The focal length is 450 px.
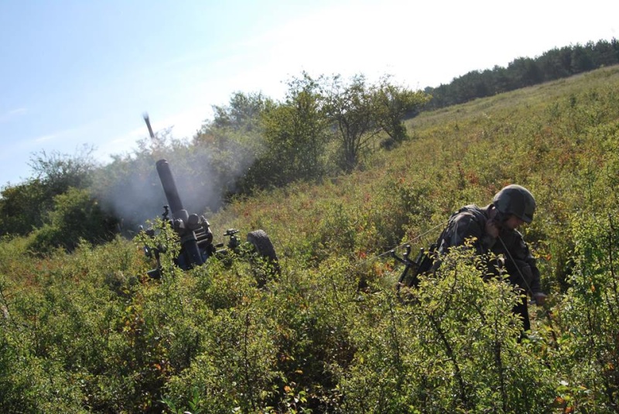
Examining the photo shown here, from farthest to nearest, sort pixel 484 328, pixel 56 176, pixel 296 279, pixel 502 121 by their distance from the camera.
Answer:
1. pixel 56 176
2. pixel 502 121
3. pixel 296 279
4. pixel 484 328

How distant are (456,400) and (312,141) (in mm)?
19194

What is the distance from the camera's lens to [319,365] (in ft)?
13.1

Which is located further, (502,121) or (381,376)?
(502,121)

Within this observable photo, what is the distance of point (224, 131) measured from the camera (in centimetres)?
2428

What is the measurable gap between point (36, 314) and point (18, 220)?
86.2 ft

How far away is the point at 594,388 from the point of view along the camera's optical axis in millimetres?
1934

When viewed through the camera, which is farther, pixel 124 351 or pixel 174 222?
pixel 174 222

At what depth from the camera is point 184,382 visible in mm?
2918

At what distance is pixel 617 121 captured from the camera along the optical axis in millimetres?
10250

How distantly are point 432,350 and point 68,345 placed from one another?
3785mm

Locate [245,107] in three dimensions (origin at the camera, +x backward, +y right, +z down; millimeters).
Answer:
(-38469, -5503, -8538)

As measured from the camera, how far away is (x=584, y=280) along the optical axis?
90.7 inches

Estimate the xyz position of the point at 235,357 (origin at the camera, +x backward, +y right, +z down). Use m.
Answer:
(-3.03, -0.50, 1.02)

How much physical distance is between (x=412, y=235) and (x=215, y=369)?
514cm

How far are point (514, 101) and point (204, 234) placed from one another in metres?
31.5

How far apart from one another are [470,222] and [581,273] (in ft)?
5.30

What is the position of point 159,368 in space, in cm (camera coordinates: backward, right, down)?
(-412, -139, 149)

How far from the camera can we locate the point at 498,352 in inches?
84.4

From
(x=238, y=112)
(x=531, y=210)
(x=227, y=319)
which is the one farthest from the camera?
(x=238, y=112)

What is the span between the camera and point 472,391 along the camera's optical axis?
7.25 feet

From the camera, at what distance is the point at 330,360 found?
3.93 meters

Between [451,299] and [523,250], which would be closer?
[451,299]
